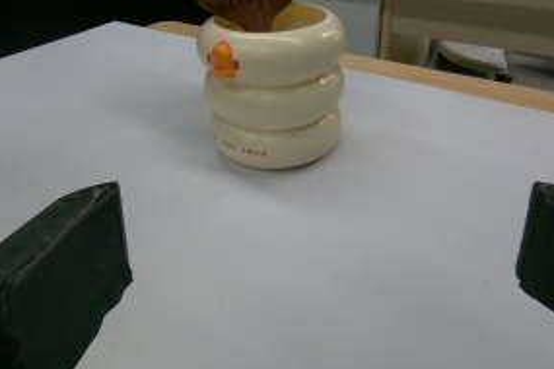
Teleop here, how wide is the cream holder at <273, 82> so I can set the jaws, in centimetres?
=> 9.6
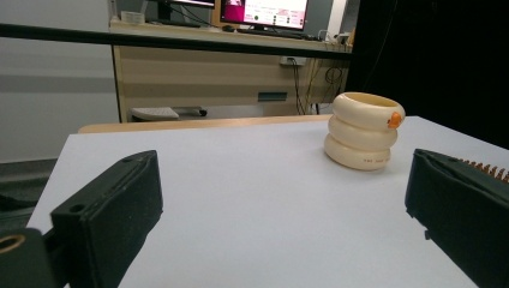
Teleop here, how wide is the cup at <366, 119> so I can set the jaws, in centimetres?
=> 9.8
